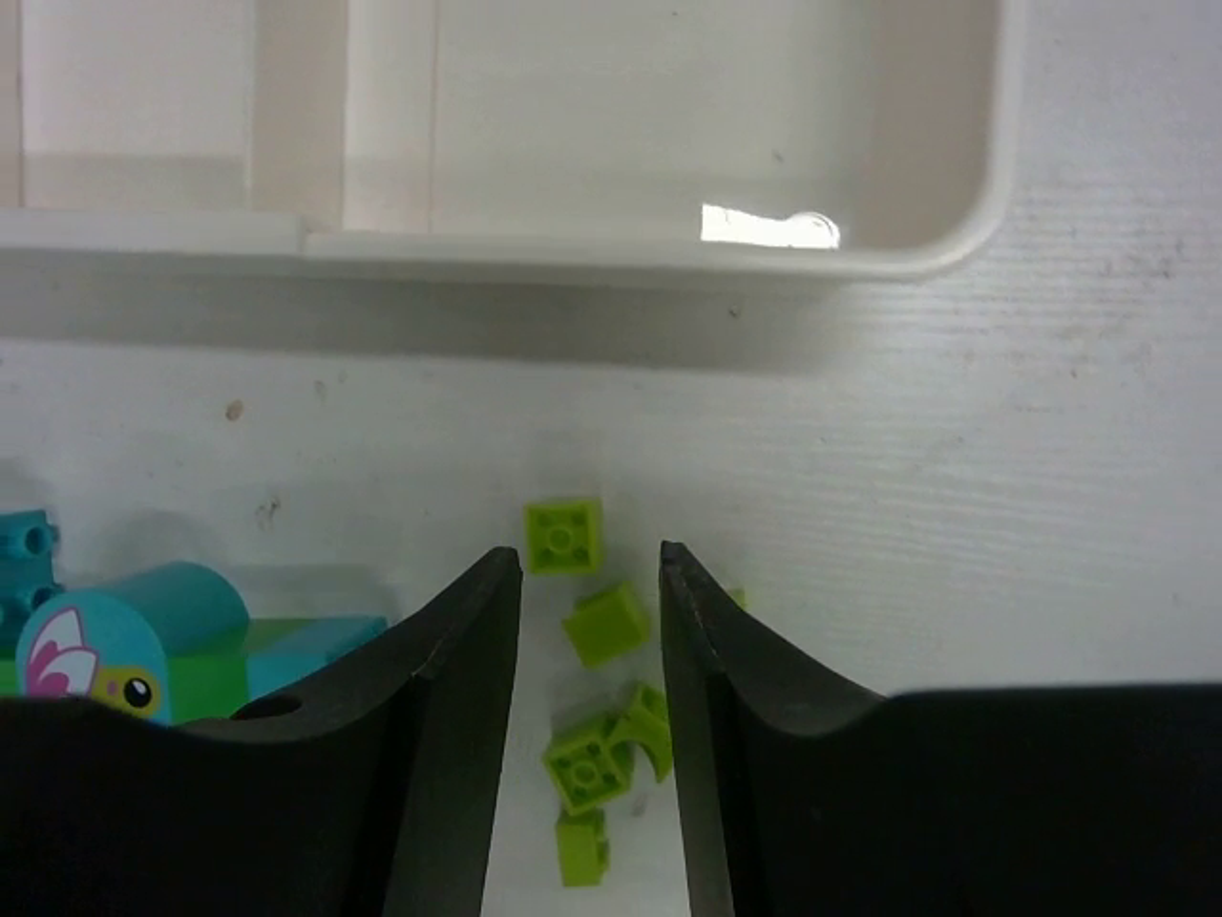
- Find the true width of the green brick at (592, 768).
- 2.0 centimetres.
- Tell me how wide the small yellow-green lego cube at (566, 526) is.
- 1.7 centimetres.
- How far from the camera would you say the green brick at (592, 768) is?
- 17.8 centimetres.
- The white tray at (638, 142) — depth?
- 17.4 centimetres.
